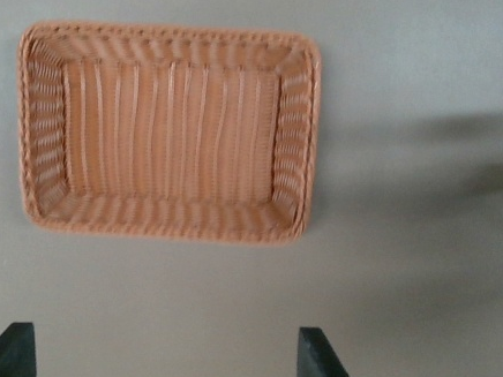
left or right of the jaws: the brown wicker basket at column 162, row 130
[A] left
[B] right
A
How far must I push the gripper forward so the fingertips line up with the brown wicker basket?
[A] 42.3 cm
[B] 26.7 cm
A
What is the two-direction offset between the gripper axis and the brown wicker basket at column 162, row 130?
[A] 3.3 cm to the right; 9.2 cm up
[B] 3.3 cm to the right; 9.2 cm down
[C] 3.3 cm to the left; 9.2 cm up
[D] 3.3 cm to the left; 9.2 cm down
C
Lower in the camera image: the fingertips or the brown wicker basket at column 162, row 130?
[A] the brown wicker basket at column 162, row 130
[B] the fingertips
B
